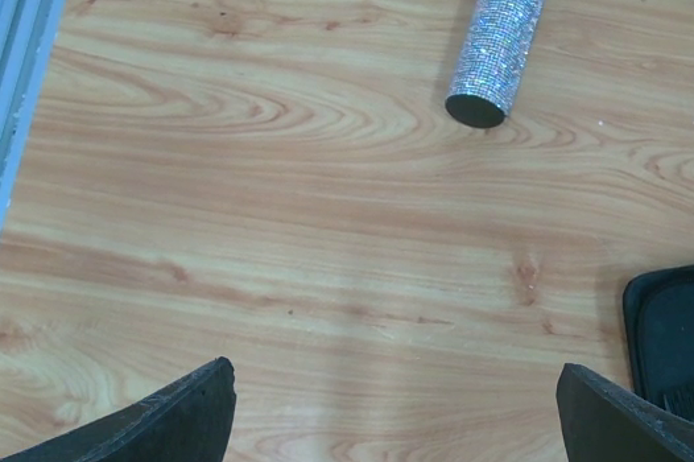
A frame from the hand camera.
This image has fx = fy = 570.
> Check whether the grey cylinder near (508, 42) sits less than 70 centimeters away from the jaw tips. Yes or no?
Yes
